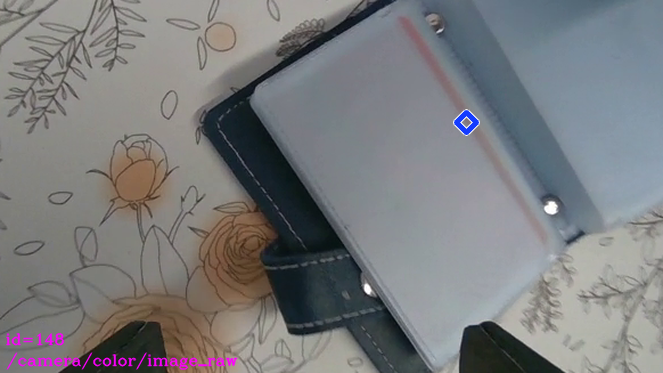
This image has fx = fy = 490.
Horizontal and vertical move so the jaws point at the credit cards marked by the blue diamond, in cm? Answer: 4.6 to the right, 2.1 up
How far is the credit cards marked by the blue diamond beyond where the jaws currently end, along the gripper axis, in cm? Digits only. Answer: 7.3
